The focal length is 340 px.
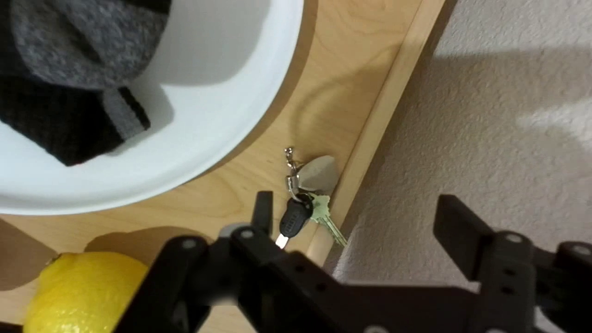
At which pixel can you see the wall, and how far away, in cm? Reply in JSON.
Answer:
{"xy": [499, 152], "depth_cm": 30.2}

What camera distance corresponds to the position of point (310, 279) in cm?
8.8

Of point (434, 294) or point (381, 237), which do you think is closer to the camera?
point (434, 294)

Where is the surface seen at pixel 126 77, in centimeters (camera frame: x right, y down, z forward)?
(-6.9, -3.7, 13.7)

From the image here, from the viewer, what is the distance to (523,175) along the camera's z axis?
27.7 cm

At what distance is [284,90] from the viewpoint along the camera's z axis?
229 millimetres

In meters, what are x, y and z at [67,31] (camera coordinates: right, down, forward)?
(-0.089, -0.053, 0.131)

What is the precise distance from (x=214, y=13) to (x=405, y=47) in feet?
0.482

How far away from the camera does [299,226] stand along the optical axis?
0.244 m

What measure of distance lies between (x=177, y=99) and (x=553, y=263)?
0.191 metres

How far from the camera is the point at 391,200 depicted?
1.268ft

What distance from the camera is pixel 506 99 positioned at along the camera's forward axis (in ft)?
1.037

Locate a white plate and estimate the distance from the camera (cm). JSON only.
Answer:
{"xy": [277, 69], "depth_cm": 20.8}

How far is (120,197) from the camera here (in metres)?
0.188

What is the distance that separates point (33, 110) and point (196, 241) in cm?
10.9

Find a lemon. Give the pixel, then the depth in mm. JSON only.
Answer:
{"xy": [85, 292], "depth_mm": 161}

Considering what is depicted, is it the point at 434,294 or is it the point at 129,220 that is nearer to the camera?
the point at 434,294

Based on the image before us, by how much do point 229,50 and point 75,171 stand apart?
10.9 cm

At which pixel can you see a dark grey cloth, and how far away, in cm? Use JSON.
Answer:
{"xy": [92, 51], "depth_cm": 13.5}

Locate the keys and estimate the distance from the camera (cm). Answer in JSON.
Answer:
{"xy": [296, 217], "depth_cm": 24.3}

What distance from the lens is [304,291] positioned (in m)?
0.083

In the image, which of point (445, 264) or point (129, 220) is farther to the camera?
point (445, 264)
